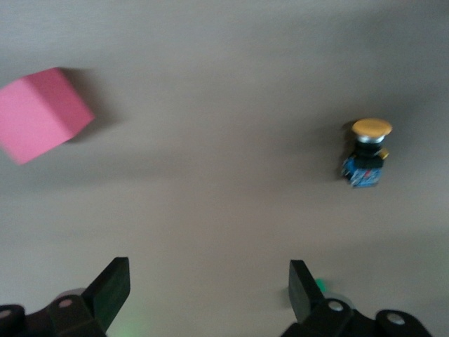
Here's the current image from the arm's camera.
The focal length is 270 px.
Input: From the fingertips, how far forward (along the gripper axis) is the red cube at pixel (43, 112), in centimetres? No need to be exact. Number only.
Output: 7
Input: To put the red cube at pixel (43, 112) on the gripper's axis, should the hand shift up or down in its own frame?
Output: up
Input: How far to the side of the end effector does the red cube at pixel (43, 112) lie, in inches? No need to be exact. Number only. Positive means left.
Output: 6
